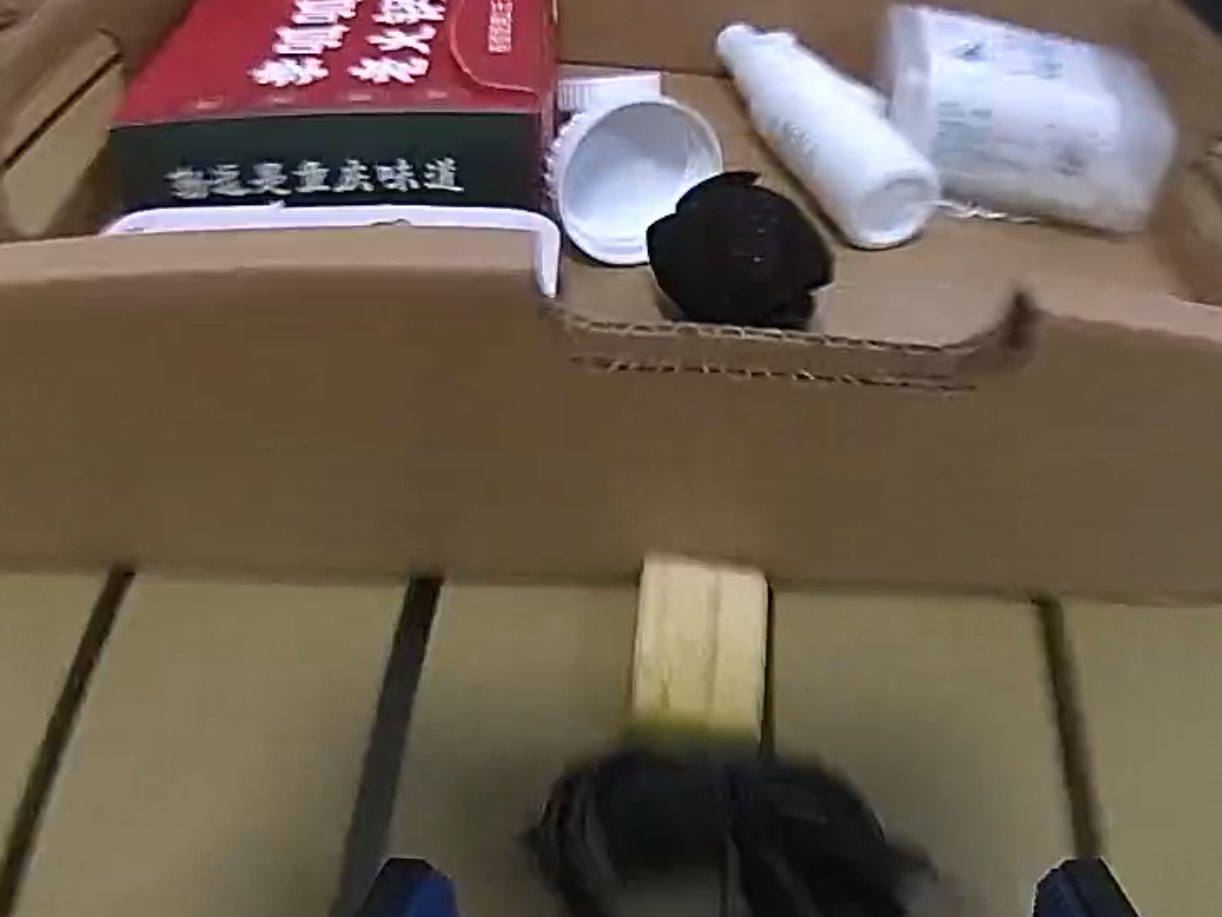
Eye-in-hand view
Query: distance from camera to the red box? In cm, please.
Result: 20.6
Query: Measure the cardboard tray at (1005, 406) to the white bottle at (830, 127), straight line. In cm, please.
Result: 13.3
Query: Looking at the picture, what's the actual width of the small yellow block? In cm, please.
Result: 2.1
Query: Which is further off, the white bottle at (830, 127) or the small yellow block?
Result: white bottle
